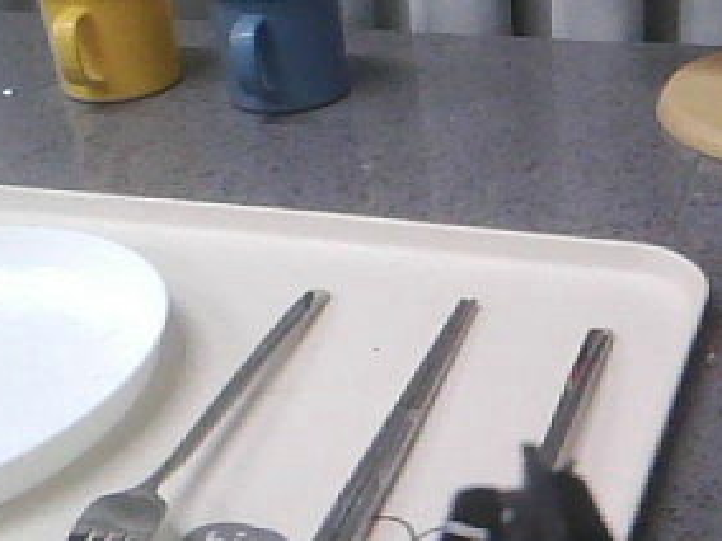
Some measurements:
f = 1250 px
| the point at [524, 298] depth from viewpoint (cm) | 47.5 |
| more distant of the point at [245, 201] / the point at [415, 64] | point at [415, 64] |
| point-to-point distance the point at [641, 369]–the point at [301, 82] (cm) | 30.8 |
| deeper of the point at [674, 316] and the point at [293, 496] | point at [674, 316] |
| true distance the point at [674, 316] to the point at [293, 496] (cm) | 15.7 |
| distance from camera to the point at [301, 82] (cm) | 67.0 |
